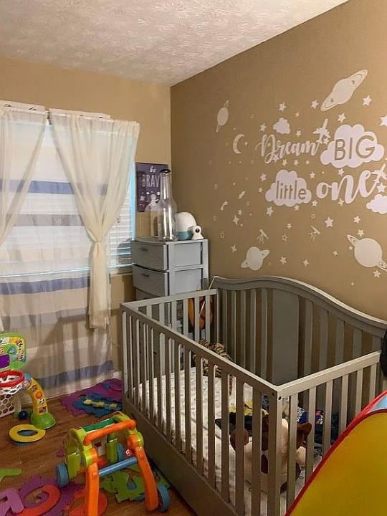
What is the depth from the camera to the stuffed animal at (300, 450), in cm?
166.1
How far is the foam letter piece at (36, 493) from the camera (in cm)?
210.4
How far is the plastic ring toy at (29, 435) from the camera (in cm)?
256.4
